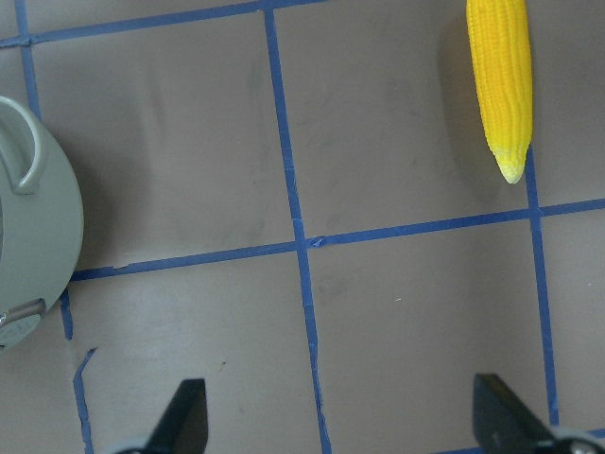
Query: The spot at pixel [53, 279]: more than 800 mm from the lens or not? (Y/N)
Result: N
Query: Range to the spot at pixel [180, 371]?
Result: 452 mm
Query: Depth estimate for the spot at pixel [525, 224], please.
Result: 444 mm
